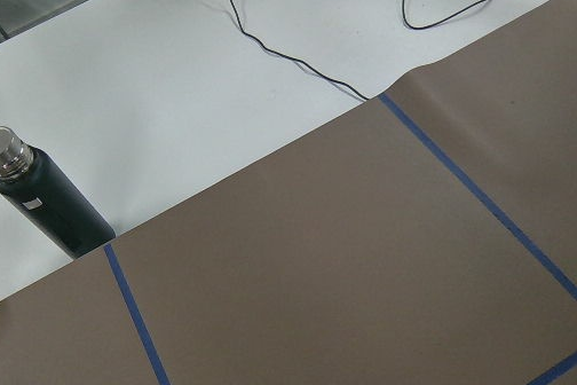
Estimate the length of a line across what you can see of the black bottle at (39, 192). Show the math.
Real size ≈ 6.9 cm
Edges: (19, 210), (63, 172)
Apparent size = √((63 − 19)² + (210 − 172)²) = 58 px
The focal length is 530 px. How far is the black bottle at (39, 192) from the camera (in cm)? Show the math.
Distance from the camera = focal length × real size ÷ apparent size = 530 × 6.9 ÷ 58 = 63.1 cm
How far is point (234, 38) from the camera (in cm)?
96.6
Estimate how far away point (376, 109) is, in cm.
69.1
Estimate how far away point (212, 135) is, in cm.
85.8
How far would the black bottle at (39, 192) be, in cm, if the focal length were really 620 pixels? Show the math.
Distance from the camera = focal length × real size ÷ apparent size = 620 × 6.9 ÷ 58 = 73.8 cm
